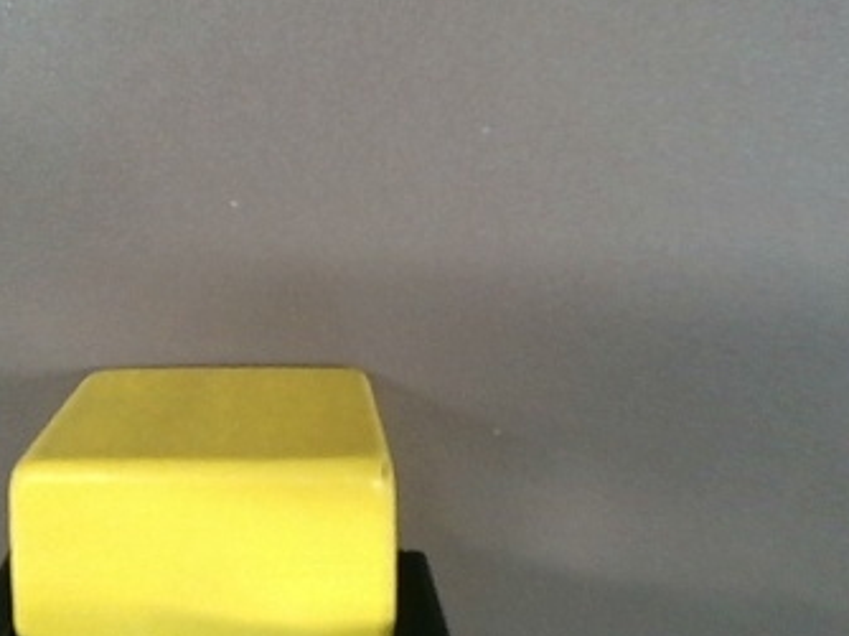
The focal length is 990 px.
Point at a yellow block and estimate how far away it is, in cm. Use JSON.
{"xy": [199, 510], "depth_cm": 13.0}
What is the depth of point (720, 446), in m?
0.174
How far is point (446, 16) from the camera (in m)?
0.166
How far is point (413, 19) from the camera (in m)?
0.167
